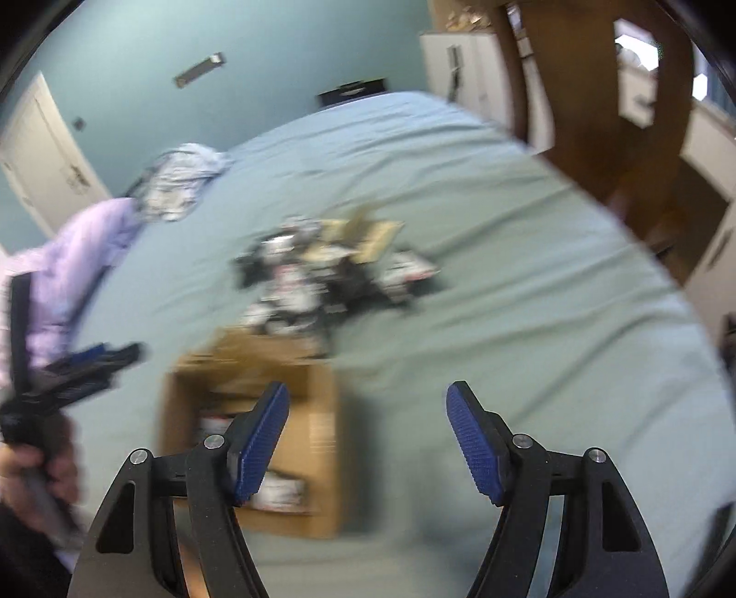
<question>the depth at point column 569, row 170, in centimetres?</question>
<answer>Point column 569, row 170 sits about 39.1 centimetres away.</answer>
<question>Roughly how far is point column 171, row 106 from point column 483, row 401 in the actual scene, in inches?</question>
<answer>I get 81.0 inches.</answer>
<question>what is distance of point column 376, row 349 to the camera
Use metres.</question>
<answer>Around 0.285 metres.</answer>
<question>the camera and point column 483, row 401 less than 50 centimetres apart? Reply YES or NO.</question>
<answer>YES.</answer>
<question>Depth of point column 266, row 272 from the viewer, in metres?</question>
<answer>Around 0.359 metres.</answer>
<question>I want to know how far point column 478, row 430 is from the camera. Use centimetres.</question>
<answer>That's 7.8 centimetres.</answer>
